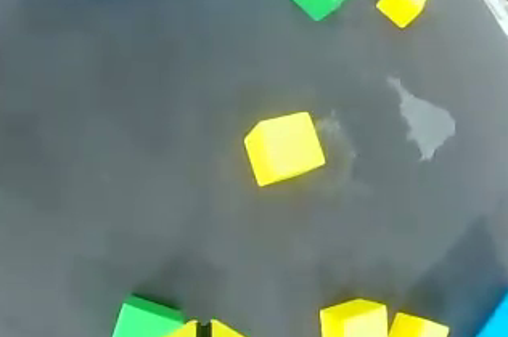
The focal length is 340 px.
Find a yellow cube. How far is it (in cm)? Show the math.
Location: (282, 145)
Edges: (275, 120), (292, 175)
Size in pixels = sqrt((292 - 275)^2 + (175 - 120)^2) = 58 px
True size ≈ 2.9 cm
Distance from the camera = focal length * true size / size in pixels = 340 * 2.9 / 58 = 17.0 cm
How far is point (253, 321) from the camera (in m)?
0.18
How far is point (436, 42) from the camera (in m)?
0.23
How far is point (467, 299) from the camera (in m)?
0.20
